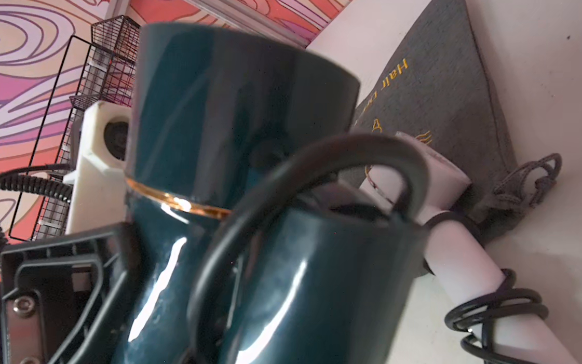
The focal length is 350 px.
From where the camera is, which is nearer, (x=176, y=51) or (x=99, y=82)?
(x=176, y=51)

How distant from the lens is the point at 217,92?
82 mm

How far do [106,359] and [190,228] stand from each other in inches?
2.33

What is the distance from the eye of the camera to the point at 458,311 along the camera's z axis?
21.2 cm

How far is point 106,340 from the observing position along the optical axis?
0.102 meters

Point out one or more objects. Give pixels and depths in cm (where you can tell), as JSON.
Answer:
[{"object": "folded handle", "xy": [311, 324]}, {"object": "grey pouch", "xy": [446, 82], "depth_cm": 34.7}, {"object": "white dryer", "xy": [467, 266], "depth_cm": 22.6}]

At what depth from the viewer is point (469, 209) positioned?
0.262 meters

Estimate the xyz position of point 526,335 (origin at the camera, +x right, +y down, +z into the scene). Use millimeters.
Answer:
(124, 77, 188)

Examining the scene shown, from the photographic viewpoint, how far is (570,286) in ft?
0.690

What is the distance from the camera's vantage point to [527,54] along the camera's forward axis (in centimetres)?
29.9

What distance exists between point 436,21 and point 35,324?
1.312 feet

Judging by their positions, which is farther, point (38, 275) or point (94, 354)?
point (38, 275)

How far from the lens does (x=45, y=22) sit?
0.645m

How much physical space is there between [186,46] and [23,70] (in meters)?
0.722

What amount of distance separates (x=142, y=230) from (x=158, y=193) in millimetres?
16

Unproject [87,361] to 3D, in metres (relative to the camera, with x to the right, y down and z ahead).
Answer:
(-0.067, 0.055, 0.104)

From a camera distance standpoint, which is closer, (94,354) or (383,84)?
(94,354)

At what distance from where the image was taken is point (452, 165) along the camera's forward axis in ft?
0.961
